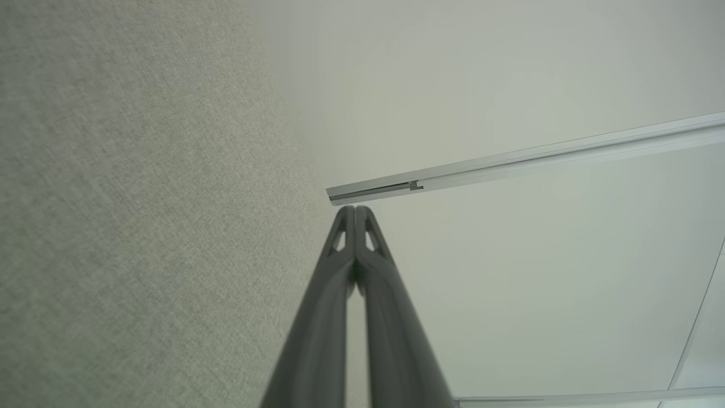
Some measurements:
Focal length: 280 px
Give the range difference of point (620, 143) relative to point (183, 336).
Approximately 47.4 centimeters.

Give the range difference of point (537, 348) relative to point (349, 157).
Approximately 20.1 centimeters.

Give the range difference of point (531, 141) relative to point (155, 149).
Approximately 49.1 centimeters.

